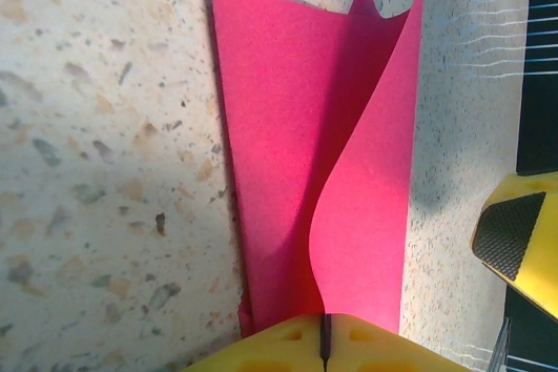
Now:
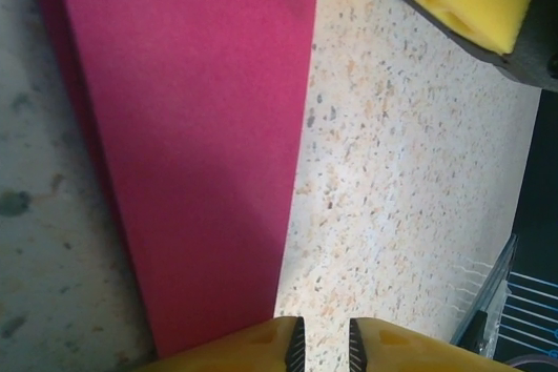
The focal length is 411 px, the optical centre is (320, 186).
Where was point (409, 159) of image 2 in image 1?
[420, 301]
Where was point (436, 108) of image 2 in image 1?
[436, 254]
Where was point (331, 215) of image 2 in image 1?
hidden
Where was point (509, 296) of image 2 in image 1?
out of view
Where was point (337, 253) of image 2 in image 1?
out of view
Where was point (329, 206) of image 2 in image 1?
hidden
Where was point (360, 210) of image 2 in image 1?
hidden
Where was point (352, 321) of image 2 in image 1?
on the gripper
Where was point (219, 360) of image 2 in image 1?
on the gripper
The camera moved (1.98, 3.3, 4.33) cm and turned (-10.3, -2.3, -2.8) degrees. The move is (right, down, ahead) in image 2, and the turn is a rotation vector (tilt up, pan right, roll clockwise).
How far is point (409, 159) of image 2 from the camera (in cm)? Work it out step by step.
Match in image 1: (420, 301)
Lens distortion: small
With the camera's turn undone = (420, 301) rotated by (10.3, 2.3, 2.8) degrees = (430, 230)
Disparity in y = 230 - 159 = 71 px
Pixels from centre = 230 - 186 = 44 px
Depth = (focal length * move down - pixels from centre * move ahead) / disparity = (411 * 3.3 - 44 * 4.33) / 71 = (1356.3 - 190.52) / 71 = 1165.78 / 71 = 16.4 cm
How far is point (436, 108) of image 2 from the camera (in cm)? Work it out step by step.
Match in image 1: (436, 254)
Lens distortion: small
With the camera's turn undone = (436, 254) rotated by (10.3, 2.3, 2.8) degrees = (451, 186)
Disparity in y = 186 - 108 = 78 px
Pixels from centre = 186 - 186 = 0 px
Depth = (focal length * move down - pixels from centre * move ahead) / disparity = (411 * 3.3 - 0 * 4.33) / 78 = (1356.3 - 0) / 78 = 1356.3 / 78 = 17.4 cm
